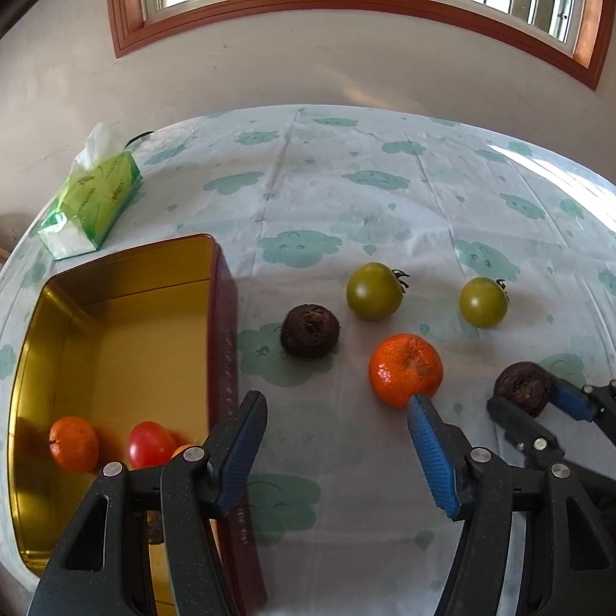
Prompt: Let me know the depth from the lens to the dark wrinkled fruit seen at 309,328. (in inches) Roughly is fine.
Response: 7 in

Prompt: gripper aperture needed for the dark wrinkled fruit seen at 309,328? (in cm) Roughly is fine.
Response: 3 cm

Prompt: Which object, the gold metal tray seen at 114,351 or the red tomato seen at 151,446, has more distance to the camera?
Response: the gold metal tray

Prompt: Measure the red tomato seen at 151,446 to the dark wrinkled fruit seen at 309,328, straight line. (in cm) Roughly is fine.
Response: 12 cm

